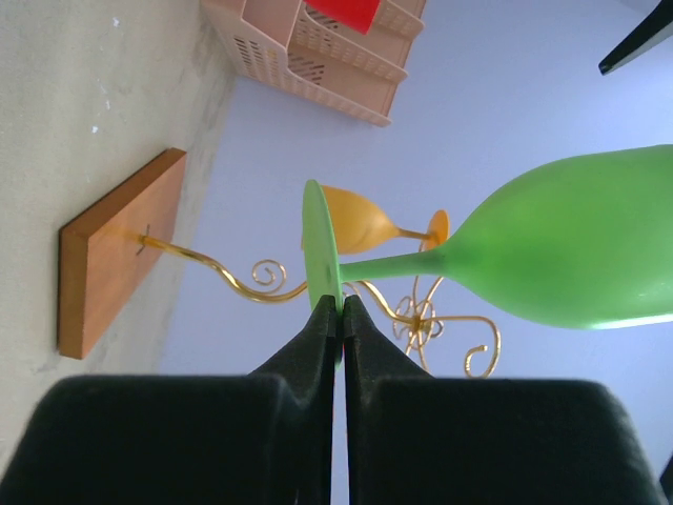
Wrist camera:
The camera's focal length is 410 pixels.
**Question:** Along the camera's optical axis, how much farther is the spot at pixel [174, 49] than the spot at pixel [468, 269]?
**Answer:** 21.2 cm

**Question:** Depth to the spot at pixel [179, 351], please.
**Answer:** 81.4 cm

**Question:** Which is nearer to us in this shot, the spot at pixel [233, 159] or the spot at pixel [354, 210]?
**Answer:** the spot at pixel [354, 210]

